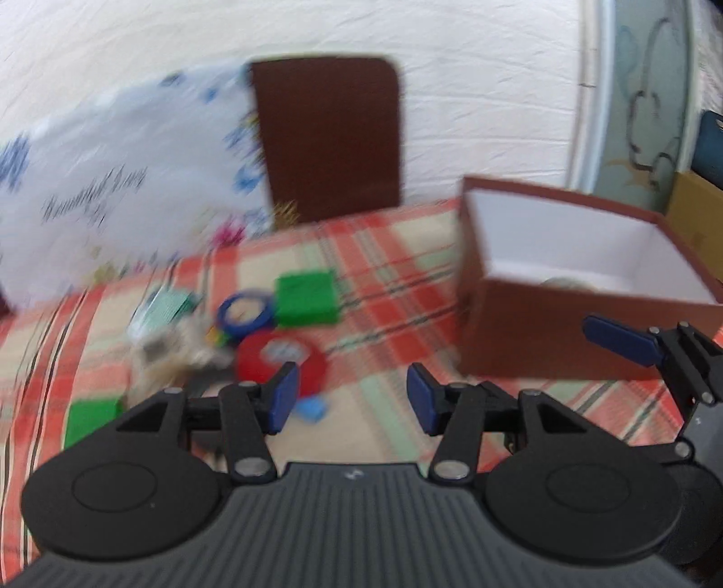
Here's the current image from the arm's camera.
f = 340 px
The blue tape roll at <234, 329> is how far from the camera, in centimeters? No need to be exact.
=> 28 centimeters.
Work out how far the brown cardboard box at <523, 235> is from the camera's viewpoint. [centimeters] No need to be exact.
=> 34 centimeters.
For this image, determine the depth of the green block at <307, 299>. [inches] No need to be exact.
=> 12 inches.
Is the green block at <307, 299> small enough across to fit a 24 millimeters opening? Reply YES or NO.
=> NO.
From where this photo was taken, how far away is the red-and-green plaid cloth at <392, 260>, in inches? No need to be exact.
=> 15 inches.
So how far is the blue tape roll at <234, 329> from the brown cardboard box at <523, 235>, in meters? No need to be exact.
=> 0.32 meters.
